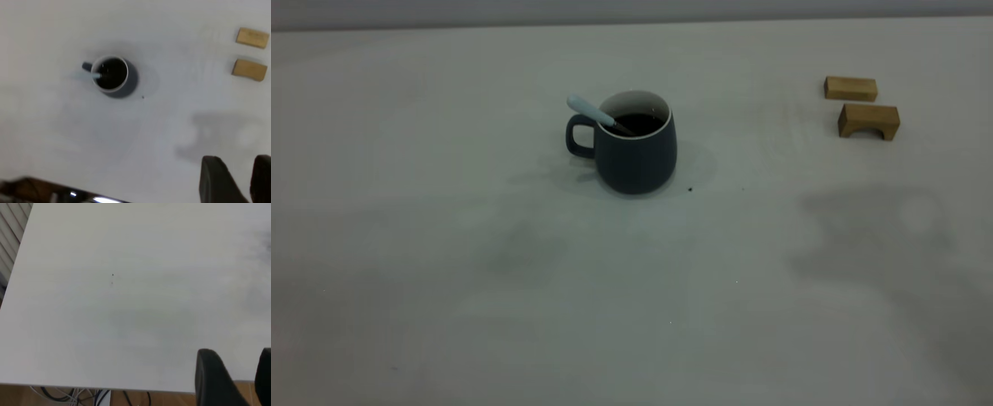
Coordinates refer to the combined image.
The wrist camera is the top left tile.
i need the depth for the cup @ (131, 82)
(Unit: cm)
57.9 cm
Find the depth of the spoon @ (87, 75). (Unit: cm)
63.1 cm
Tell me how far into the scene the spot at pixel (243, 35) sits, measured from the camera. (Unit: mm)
561 mm
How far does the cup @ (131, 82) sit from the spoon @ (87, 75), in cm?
12.2 cm
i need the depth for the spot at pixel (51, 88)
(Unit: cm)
64.4 cm
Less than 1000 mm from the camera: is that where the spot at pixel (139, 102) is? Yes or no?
yes
